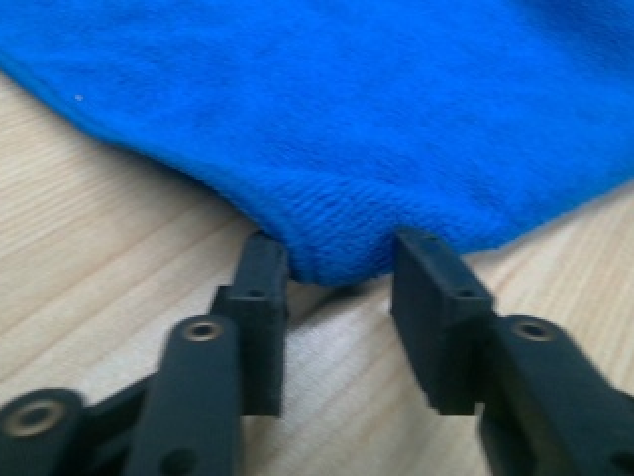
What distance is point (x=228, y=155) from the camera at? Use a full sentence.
Seen from the camera, point (x=228, y=155) lies at a depth of 122 mm.

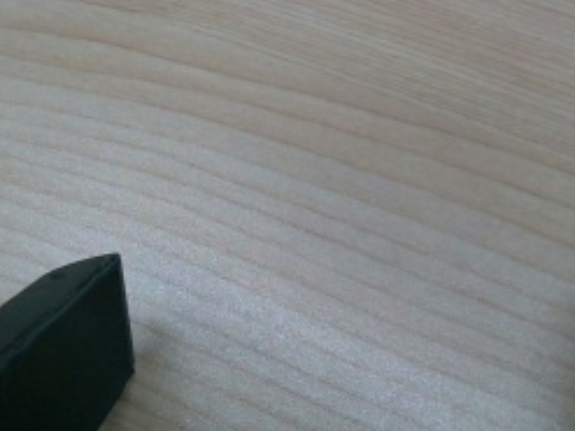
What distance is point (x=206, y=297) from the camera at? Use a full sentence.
Seen from the camera, point (x=206, y=297) lies at a depth of 105 mm.

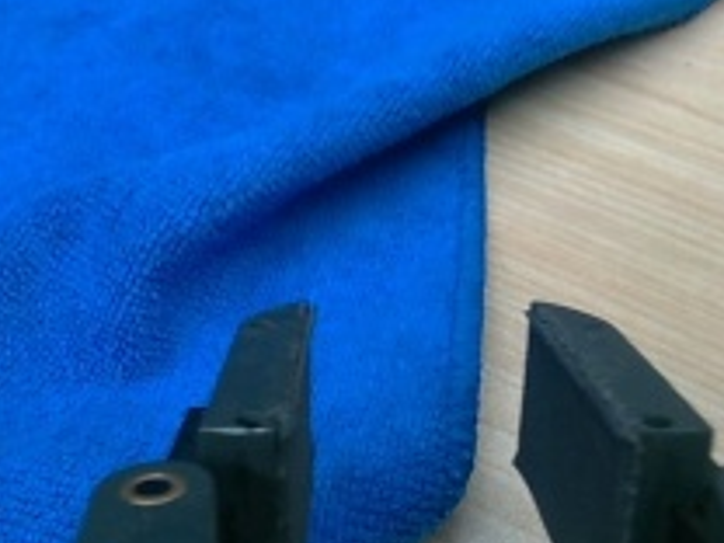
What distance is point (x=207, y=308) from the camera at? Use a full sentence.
Seen from the camera, point (x=207, y=308) lies at a depth of 152 mm.

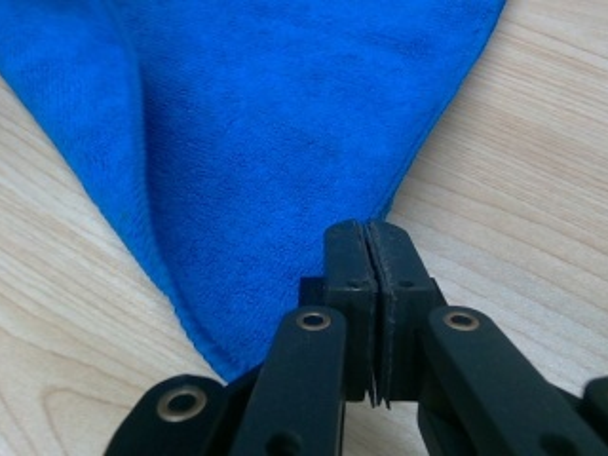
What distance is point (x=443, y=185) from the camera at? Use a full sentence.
Seen from the camera, point (x=443, y=185) lies at a depth of 146 mm.

